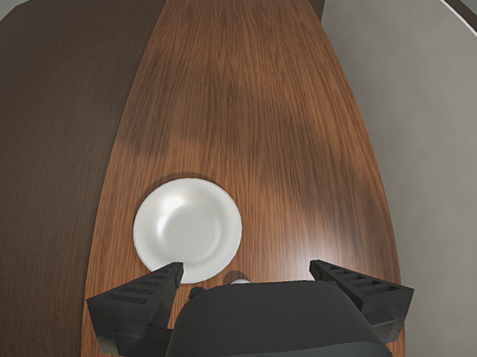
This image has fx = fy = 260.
Distance from the fingertips to the bowl at (188, 228): 13.3 inches.
The off-center distance of the point at (303, 228) from the gripper centerline is 4.9 inches right.
Centering the tool tip on the point at (304, 263) calls for a sideways translation of 4.7 inches right.
To line up with the point at (293, 245), the gripper must shift right.
